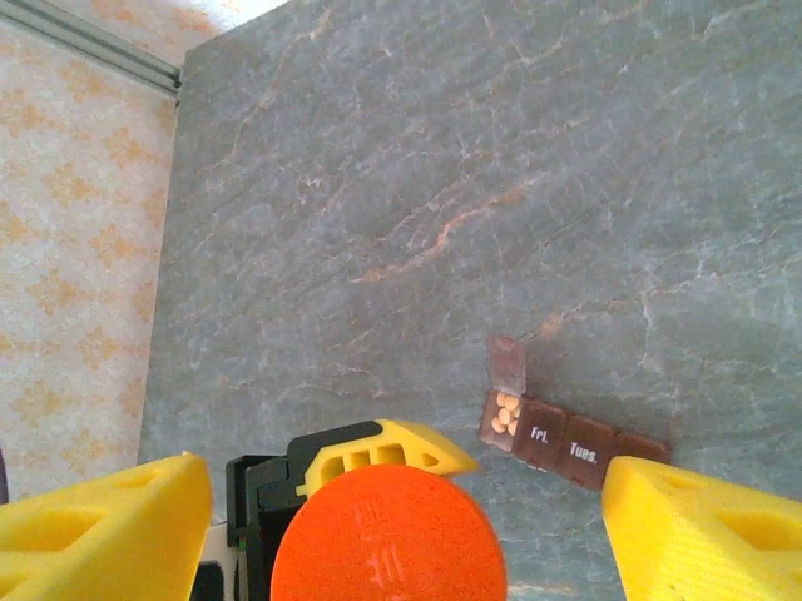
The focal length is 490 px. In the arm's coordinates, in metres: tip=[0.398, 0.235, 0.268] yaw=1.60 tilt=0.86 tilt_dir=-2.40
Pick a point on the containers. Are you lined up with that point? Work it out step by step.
Containers: pixel (570, 437)
Spot straight below the gripper: (454, 467)
Offset right in the picture ≈ -0.049 m (measured in the arm's xy plane; from this camera angle, the point appears right of the landing spot)
Offset up in the picture ≈ -0.018 m (measured in the arm's xy plane; from this camera angle, the point appears above the landing spot)
Picture right, in the arm's axes = (cos(yaw), sin(yaw)) = (cos(1.60), sin(1.60)) = (-0.029, 1.000)
Picture up, in the arm's axes = (-sin(yaw), cos(yaw)) = (-1.000, -0.029)
Move = offset right * picture right + offset up * picture up = -0.049 * (-0.029, 1.000) + (-0.018) * (-1.000, -0.029) = (0.019, -0.048) m
Target = tip + move = (0.398, 0.235) + (0.019, -0.048) = (0.417, 0.187) m
Distance to move = sqrt(0.019^2 + (-0.048)^2) = 0.052 m
Lined up (within 0.02 m)? 0.052 >= 0.02, so no
